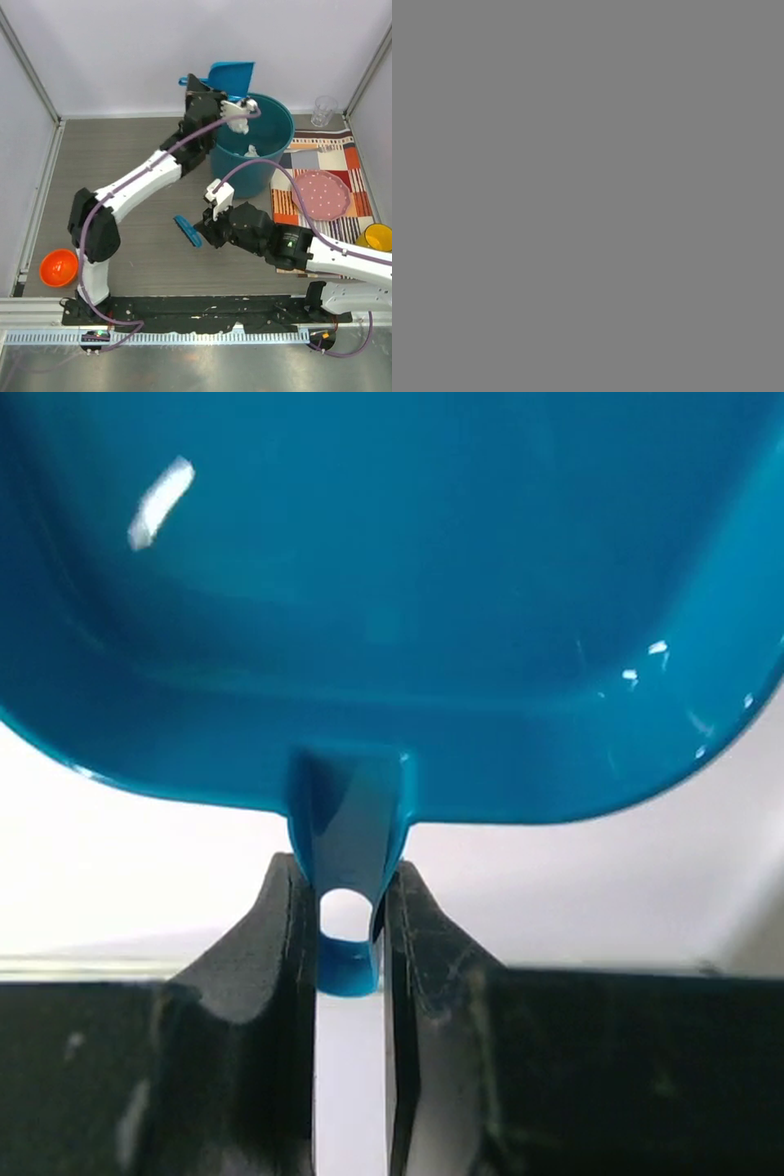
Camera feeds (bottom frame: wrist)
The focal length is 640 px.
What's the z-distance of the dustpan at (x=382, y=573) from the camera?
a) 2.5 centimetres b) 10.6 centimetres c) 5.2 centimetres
b
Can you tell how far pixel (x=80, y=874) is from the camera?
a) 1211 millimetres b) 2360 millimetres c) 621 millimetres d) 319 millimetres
c
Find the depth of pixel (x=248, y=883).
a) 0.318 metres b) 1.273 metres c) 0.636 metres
c
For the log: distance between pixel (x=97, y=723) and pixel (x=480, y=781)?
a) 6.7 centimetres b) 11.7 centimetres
a
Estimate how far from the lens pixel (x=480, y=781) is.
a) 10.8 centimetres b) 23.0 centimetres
a
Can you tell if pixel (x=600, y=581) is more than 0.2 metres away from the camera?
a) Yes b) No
b
